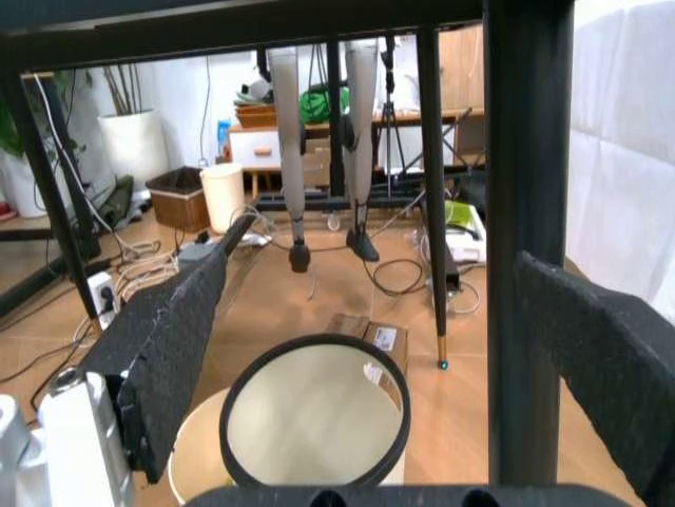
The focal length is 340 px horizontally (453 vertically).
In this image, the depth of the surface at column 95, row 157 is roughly 9 ft.
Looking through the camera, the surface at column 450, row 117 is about 7 ft away.
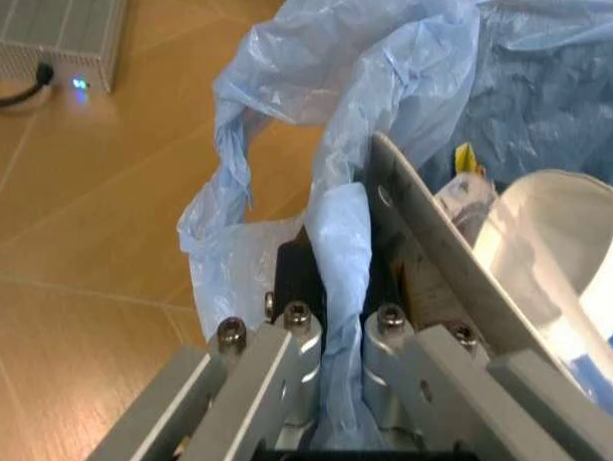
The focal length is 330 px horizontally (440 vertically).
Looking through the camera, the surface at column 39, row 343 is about 1 ft away.
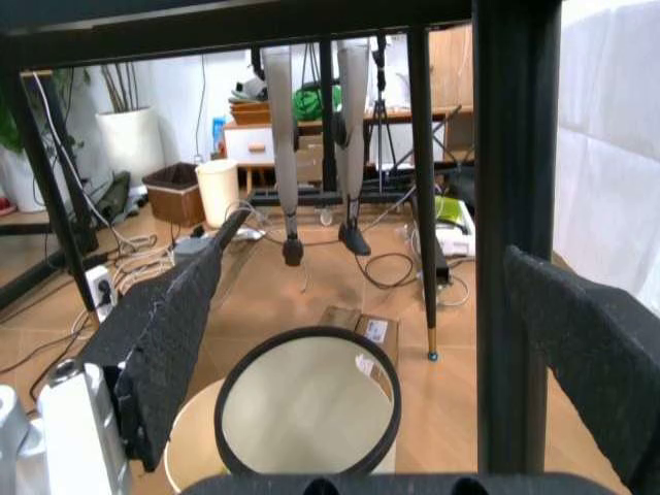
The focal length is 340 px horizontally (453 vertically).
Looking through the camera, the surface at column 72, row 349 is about 4 ft away.
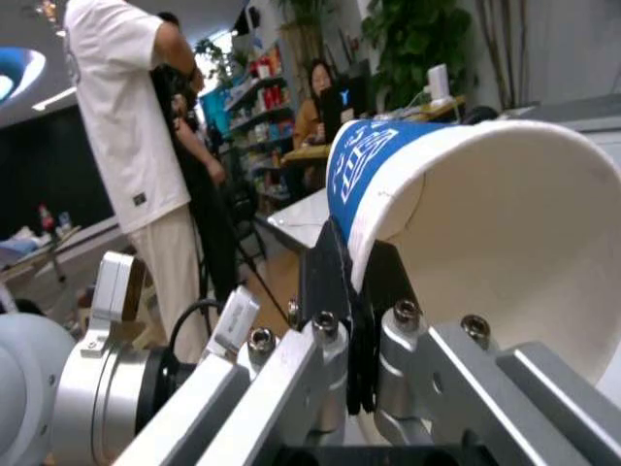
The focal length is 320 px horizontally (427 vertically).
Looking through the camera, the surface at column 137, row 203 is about 4 ft away.
